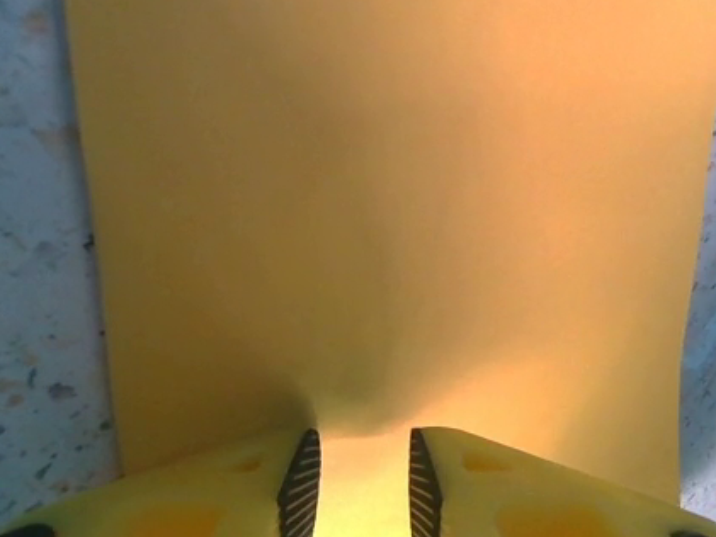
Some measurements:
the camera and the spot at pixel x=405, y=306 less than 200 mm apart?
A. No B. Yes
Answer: B
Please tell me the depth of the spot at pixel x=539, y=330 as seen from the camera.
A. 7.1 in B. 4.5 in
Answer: B
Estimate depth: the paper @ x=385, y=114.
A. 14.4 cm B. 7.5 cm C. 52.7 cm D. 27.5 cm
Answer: B
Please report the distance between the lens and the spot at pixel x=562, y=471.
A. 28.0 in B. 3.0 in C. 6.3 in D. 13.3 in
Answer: B
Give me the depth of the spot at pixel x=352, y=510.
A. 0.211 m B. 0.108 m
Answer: B
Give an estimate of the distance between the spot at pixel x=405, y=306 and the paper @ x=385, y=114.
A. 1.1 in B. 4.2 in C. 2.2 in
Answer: A
